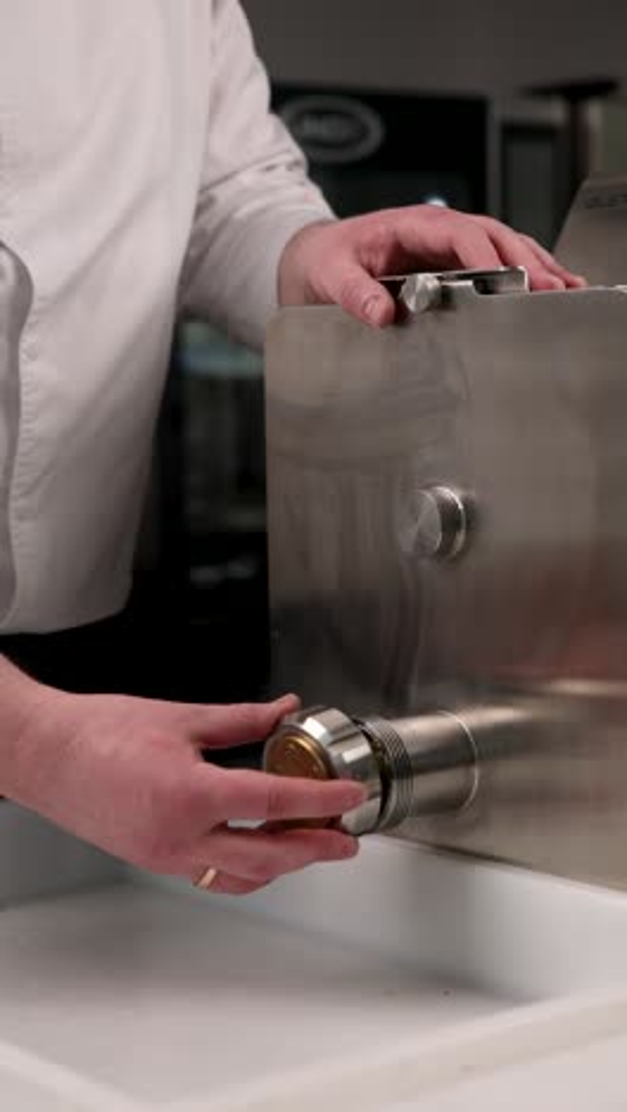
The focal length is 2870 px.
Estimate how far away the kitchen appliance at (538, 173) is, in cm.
581.9
